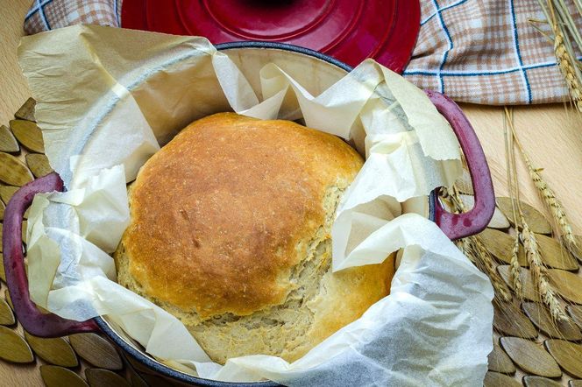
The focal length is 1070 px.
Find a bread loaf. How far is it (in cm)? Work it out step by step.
Location: (246, 236)
Opposite edges: (165, 147), (333, 331)
Apparent size = √((333 - 165)² + (331 - 147)²) = 249 px
Physical size ≈ 16.7 cm
Distance from the camera = focal length × physical size / apparent size = 1070 × 16.7 / 249 = 71.8 cm
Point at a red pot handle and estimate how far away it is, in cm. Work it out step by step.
Location: (476, 172)
Opposite edges: (448, 97), (472, 234)
Apparent size = √((472 - 448)² + (234 - 97)²) = 139 px
Physical size ≈ 9.2 cm
Distance from the camera = focal length × physical size / apparent size = 1070 × 9.2 / 139 = 70.8 cm
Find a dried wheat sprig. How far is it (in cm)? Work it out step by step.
Location: (527, 231)
Opposite edges: (506, 107), (555, 319)
Apparent size = √((555 - 506)² + (319 - 107)²) = 218 px
Physical size ≈ 16.8 cm
Distance from the camera = focal length × physical size / apparent size = 1070 × 16.8 / 218 = 82.5 cm
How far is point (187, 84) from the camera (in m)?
0.78
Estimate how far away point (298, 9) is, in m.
0.89
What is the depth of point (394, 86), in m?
0.73
